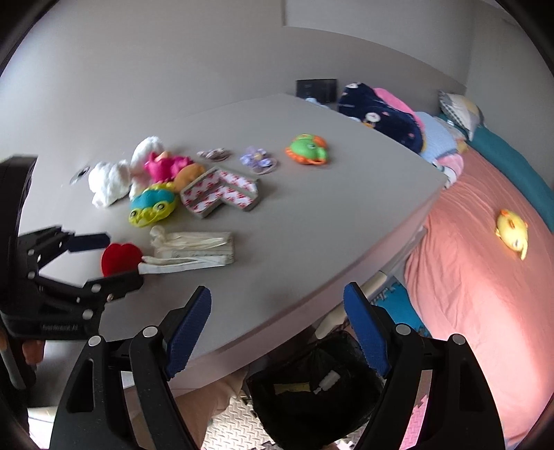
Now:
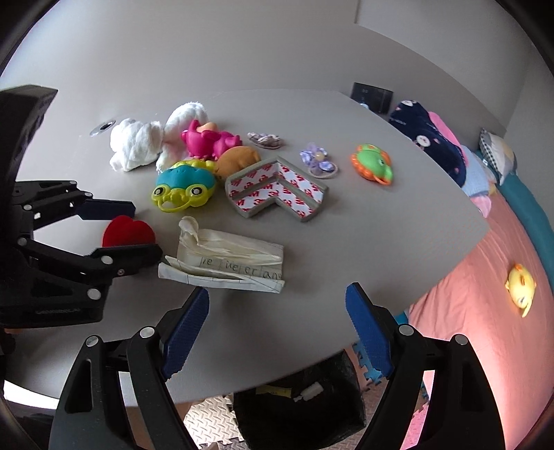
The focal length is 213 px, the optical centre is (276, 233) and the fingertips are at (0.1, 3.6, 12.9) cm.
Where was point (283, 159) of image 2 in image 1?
[221, 167]
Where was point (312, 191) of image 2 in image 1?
[247, 185]
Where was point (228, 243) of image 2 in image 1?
[186, 237]
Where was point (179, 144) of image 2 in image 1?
[145, 174]
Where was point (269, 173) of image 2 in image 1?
[213, 180]
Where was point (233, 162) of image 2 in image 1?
[185, 179]
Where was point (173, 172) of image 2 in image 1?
[142, 197]
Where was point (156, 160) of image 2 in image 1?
[129, 192]
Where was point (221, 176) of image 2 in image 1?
[178, 191]
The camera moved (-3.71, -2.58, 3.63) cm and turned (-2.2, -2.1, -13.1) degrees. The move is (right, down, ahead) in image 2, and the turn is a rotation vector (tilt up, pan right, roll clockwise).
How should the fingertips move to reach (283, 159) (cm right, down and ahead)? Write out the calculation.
In image 1: (221, 167)
Lens distortion: too large to triangulate
Depth by eye ≈ 17.2 cm
Right of the camera ≈ 0.6 cm
Down from the camera ≈ -6.2 cm
From the fingertips = (right, down, depth) - fingertips = (0.6, -6.2, 17.2) - (0.1, 3.6, 12.9) = (0.5, -9.8, 4.3) cm
Between the fingers? no
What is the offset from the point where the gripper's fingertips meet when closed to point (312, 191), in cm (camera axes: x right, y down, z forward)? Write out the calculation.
In image 1: (247, 185)
Lens distortion: small
With the camera's turn undone = (247, 185) rotated by (2.2, 2.1, 13.1) degrees = (267, 172)
Parallax in x = 267 - 312 = -45 px
Pixels from centre = 267 - 276 = -9 px
Depth = (focal length · move right - pixels from centre · move ahead) / parallax = (213 · (-3.71) - (-9) · 3.63) / (-45) = (-790.23 - (-32.67)) / (-45) = -757.56 / (-45) = 16.8 cm
Right of the camera = (x - centre x) · depth / focal length = (312 - 276) · 16.8 / 213 = 2.8 cm
Down from the camera = (y - centre y) · depth / focal length = (191 - 233) · 16.8 / 213 = -3.3 cm
From the fingertips = (right, down, depth) - fingertips = (2.8, -3.3, 16.8) - (0.1, 3.6, 12.9) = (2.7, -6.9, 3.9) cm
Between the fingers? no
